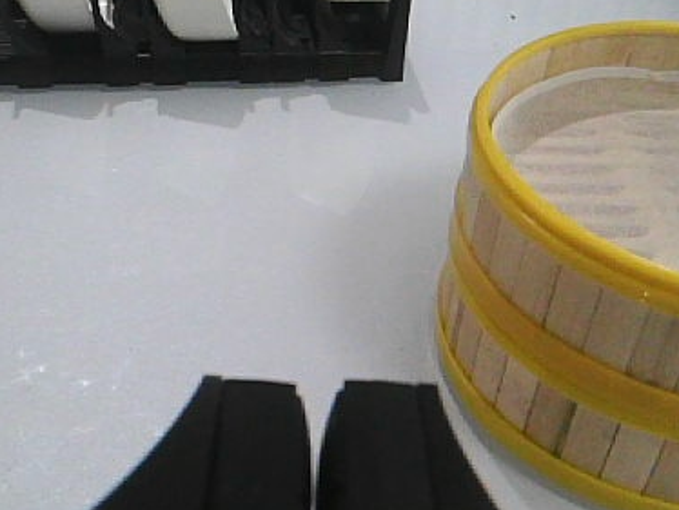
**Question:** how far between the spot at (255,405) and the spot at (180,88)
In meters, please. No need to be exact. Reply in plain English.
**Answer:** approx 0.56 metres

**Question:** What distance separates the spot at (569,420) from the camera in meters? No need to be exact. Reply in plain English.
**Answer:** I'd estimate 0.37 metres.

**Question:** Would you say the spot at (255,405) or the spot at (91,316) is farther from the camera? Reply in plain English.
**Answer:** The spot at (91,316), it's more distant.

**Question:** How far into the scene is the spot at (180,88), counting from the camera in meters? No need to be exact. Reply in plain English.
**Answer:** 0.64 metres.

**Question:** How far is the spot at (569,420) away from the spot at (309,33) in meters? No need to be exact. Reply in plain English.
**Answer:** ~0.40 metres

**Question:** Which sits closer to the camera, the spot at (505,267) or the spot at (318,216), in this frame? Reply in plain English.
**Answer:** The closer one is the spot at (505,267).

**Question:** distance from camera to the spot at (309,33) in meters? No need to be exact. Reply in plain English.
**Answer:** Looks like 0.67 metres.

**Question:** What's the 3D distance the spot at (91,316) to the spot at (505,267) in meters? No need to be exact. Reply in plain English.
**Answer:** I'd say 0.22 metres.

